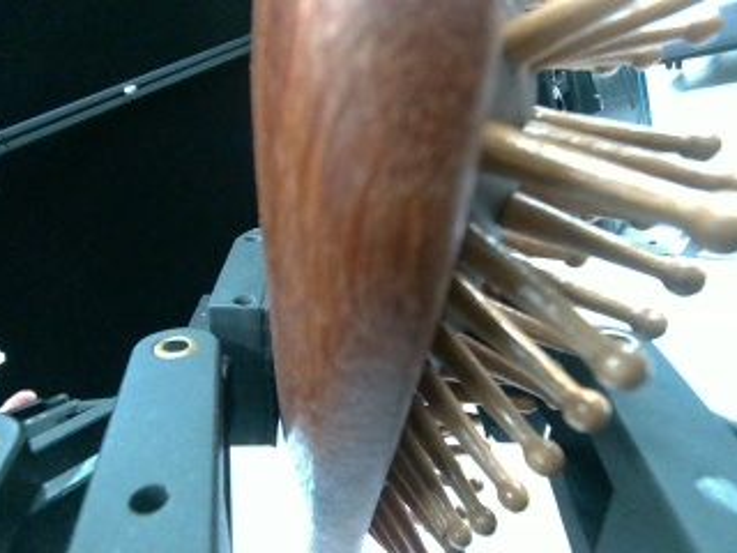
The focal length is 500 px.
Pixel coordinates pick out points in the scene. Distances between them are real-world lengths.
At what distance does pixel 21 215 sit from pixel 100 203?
156 millimetres

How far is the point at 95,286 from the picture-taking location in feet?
3.679

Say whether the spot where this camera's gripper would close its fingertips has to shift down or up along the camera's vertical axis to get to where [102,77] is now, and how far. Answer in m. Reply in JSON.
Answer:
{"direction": "up", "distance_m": 0.430}

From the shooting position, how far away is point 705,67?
10.513ft

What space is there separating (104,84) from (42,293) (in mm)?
480

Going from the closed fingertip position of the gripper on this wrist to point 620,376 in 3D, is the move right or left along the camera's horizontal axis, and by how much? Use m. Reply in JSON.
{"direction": "right", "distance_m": 0.026}

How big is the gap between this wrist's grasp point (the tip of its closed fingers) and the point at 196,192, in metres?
1.199

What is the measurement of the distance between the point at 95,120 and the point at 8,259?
13.72 inches

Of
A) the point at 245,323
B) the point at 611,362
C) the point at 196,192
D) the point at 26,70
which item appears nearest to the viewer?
the point at 611,362

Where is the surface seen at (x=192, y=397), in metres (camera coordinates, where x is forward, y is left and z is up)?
(0.065, 0.024, -0.016)

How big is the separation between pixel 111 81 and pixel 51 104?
0.432ft

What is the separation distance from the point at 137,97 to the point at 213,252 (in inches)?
16.09

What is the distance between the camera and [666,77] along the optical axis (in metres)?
3.343

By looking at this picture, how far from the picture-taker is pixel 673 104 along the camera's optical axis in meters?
2.893

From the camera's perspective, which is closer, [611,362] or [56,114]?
[611,362]

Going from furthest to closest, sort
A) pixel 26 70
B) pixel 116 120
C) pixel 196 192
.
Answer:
1. pixel 196 192
2. pixel 116 120
3. pixel 26 70

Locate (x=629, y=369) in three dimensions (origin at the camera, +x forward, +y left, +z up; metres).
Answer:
(0.054, -0.027, -0.010)

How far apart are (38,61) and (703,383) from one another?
3.843ft

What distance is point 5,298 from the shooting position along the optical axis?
3.338 feet

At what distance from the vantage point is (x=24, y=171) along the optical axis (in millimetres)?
975

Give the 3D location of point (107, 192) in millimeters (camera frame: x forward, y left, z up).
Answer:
(1085, 590, 190)

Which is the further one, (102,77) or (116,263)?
(116,263)

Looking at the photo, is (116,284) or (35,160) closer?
(35,160)

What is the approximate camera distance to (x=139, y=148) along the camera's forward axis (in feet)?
3.617

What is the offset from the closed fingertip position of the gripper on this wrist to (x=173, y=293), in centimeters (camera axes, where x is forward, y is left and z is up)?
(112.2, 49.4, -3.8)

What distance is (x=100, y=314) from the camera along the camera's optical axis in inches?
44.85

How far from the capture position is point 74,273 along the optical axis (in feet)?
3.570
